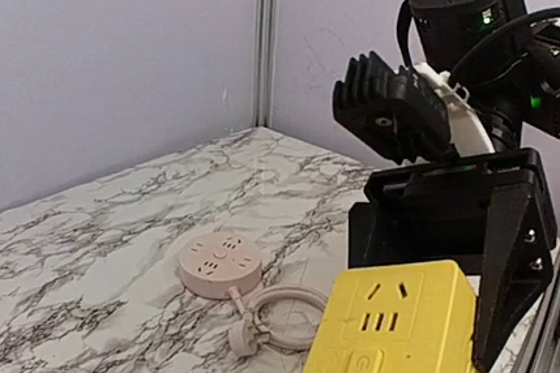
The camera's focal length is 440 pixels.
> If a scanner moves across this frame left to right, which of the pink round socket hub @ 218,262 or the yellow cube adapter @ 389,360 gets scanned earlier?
The pink round socket hub.
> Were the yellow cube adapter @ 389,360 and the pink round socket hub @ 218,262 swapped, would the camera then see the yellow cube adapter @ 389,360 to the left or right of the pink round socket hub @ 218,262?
Left.
